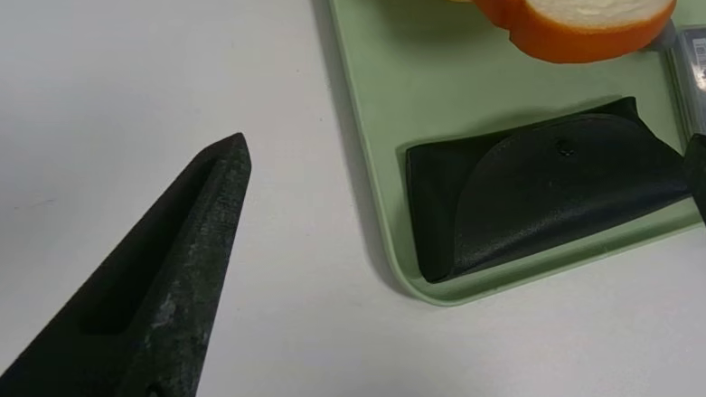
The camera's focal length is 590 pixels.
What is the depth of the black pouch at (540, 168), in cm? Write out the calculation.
Real size: about 6.5 cm
Edge pixels: (530, 125), (558, 244)
Size in the image = sqrt((558 - 530)^2 + (244 - 125)^2) = 122 px
Depth = focal length * real size / size in the image = 590 * 6.5 / 122 = 31.4 cm
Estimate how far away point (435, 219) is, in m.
0.296
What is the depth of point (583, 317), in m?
0.349
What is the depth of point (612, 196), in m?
0.318
